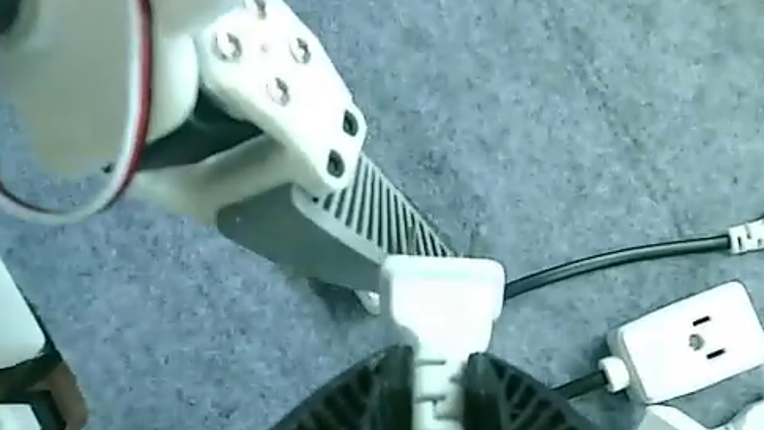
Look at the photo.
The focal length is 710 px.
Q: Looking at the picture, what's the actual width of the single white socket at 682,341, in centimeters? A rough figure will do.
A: approximately 3 centimeters
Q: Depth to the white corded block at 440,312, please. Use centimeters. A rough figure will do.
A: approximately 13 centimeters
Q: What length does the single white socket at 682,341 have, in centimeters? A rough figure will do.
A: approximately 5 centimeters
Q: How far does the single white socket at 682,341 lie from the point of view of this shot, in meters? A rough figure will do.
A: approximately 0.24 meters
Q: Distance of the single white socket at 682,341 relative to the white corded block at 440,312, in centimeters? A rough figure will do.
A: approximately 14 centimeters
